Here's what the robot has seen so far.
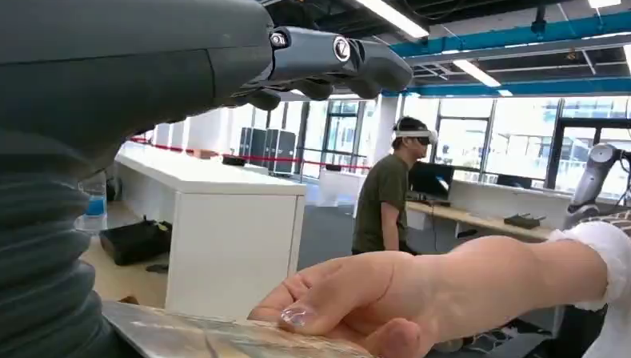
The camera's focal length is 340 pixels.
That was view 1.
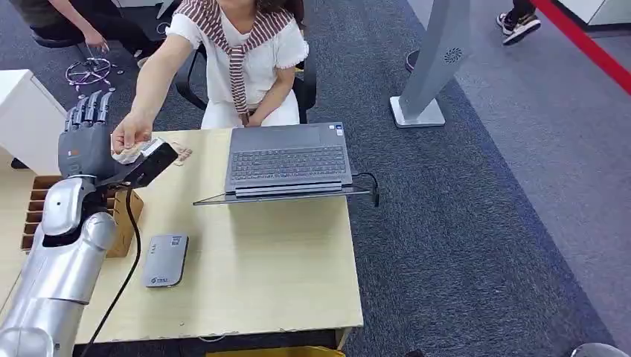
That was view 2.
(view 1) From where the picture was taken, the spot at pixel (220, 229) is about 0.46 m away.
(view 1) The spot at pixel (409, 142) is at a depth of 1.83 m.
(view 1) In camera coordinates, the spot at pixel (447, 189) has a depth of 2.33 m.
